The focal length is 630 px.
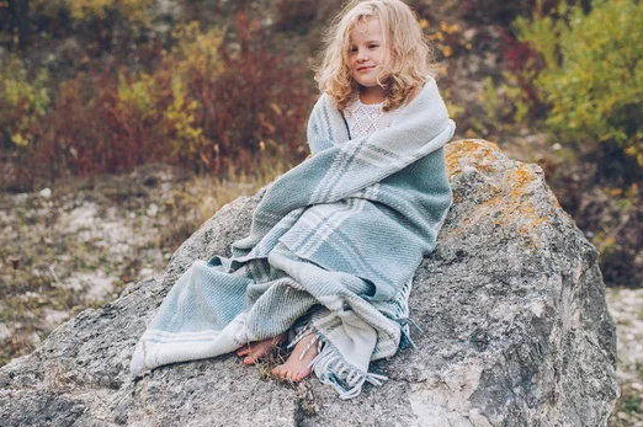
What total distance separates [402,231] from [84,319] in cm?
159

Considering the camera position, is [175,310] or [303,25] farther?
[303,25]

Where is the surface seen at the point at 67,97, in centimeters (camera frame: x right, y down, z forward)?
(-264, -120, 652)

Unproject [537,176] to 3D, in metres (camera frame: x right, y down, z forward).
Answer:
(1.05, -0.18, 3.04)

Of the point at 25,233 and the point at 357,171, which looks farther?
the point at 25,233

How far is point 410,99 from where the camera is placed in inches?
117

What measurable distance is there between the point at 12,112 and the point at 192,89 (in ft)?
5.81

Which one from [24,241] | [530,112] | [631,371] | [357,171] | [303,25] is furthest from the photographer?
[303,25]

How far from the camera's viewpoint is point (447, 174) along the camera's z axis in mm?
3291

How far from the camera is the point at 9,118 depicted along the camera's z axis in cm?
618

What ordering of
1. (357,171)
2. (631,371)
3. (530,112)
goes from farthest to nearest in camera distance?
(530,112) > (631,371) > (357,171)

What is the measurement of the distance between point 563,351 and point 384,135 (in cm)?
121

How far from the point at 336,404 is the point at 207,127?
4.19 metres

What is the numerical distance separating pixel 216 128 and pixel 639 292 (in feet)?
12.7

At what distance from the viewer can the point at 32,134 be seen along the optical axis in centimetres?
618

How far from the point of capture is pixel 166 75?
6.54m

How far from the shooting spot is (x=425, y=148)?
2810 mm

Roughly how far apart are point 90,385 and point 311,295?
3.44 ft

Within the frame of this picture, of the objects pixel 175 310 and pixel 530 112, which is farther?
pixel 530 112

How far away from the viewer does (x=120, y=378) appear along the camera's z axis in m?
2.63

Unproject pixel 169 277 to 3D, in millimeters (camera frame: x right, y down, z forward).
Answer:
(-773, 325, 3202)

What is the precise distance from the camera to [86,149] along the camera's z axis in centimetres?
583

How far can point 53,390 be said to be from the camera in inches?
104
